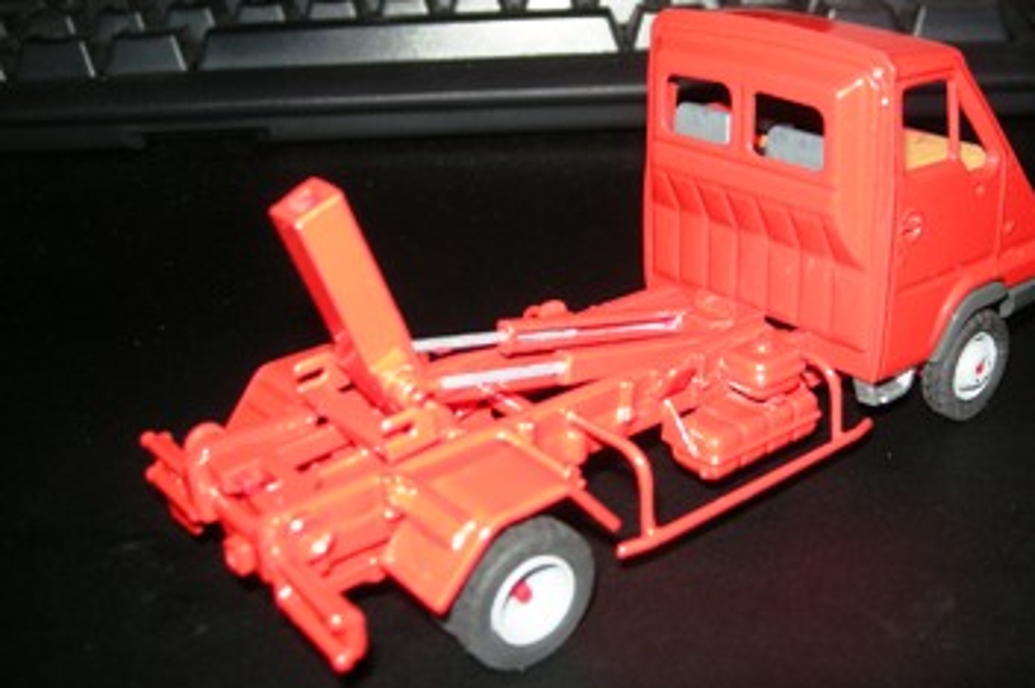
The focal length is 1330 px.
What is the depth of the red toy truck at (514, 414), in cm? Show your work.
Edge pixels: (171, 518), (970, 67)
True size ≈ 11.3 cm
Size in pixels = √((970 - 171)² + (518 - 67)²) = 917 px
Depth = focal length · true size / size in pixels = 1330 · 11.3 / 917 = 16.4 cm
